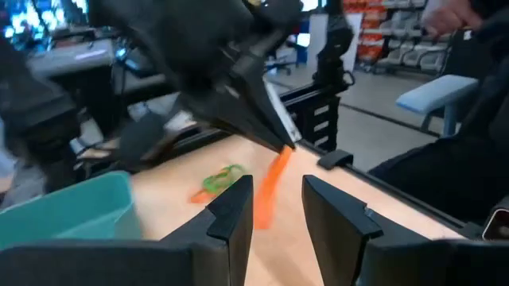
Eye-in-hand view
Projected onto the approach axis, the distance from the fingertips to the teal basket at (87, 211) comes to 19 centimeters.
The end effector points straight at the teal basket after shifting 23 centimeters left and 14 centimeters down.
